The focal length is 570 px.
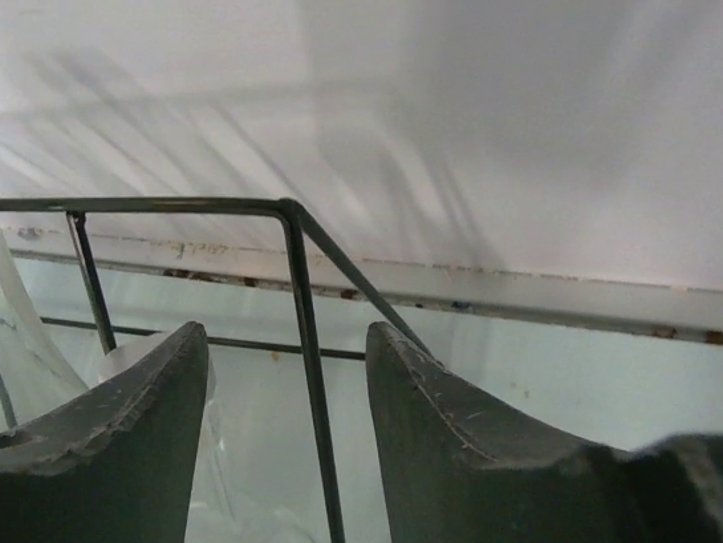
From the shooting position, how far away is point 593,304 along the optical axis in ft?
1.082

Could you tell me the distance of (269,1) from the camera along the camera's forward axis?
0.583 feet

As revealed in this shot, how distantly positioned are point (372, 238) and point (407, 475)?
25.2 centimetres

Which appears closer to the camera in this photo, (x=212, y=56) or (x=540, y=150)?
(x=212, y=56)

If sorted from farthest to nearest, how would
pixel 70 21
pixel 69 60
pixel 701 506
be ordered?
1. pixel 69 60
2. pixel 70 21
3. pixel 701 506

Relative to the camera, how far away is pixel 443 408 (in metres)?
0.089

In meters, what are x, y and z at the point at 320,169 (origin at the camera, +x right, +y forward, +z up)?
(-0.020, 0.273, 0.049)

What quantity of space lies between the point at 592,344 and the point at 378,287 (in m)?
0.124

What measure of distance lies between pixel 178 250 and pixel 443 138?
0.259 meters

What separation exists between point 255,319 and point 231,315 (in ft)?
0.062

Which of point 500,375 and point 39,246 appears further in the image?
point 39,246

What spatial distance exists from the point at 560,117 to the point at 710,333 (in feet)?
0.554

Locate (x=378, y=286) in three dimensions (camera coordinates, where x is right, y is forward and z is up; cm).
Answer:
(1.0, 36.8, -0.9)

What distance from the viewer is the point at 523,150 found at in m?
0.230

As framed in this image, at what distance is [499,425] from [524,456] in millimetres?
15

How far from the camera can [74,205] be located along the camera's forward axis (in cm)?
17.8

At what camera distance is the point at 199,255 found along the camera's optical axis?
1.364 feet

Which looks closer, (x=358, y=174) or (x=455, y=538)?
(x=455, y=538)

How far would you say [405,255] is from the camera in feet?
1.170

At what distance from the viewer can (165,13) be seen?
18.9 cm

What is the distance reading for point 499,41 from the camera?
18.0 cm

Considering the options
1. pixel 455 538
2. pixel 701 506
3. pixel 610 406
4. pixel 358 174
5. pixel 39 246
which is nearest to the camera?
pixel 701 506

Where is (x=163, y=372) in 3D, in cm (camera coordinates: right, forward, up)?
(-3.6, 10.2, -1.9)
